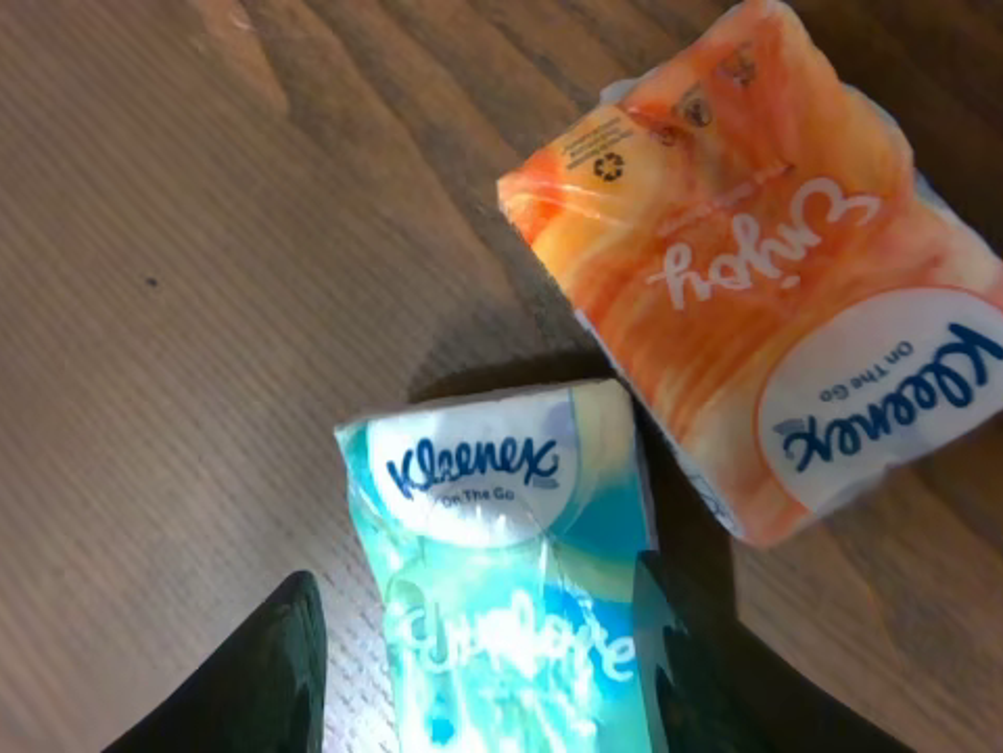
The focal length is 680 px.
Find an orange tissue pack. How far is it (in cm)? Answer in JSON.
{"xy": [790, 272], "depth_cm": 9.9}
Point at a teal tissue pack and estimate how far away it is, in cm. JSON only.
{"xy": [517, 576], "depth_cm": 11.3}
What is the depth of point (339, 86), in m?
0.153
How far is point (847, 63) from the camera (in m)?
0.120
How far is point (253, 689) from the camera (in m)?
0.062
